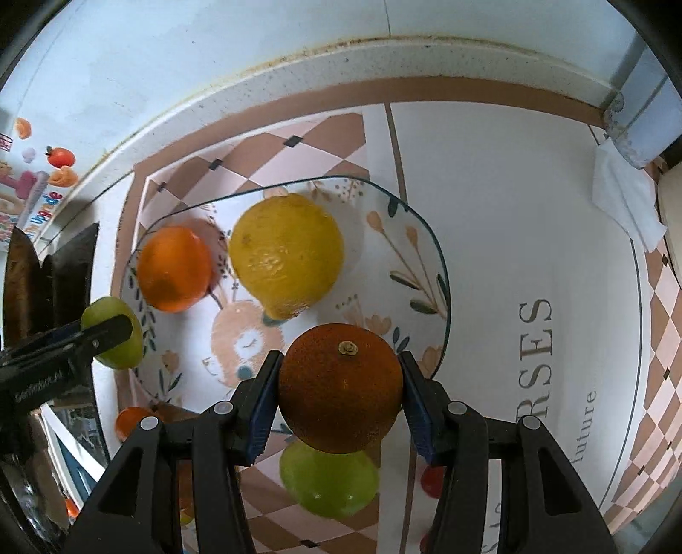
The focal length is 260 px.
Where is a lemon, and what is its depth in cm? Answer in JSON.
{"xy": [285, 243], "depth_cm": 11.6}
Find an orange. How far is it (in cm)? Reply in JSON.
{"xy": [174, 264], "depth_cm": 14.7}
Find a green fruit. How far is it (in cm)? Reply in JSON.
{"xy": [332, 485], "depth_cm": 11.3}
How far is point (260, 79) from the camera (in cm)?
17.7
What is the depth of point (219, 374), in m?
0.177
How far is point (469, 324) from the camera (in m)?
0.152
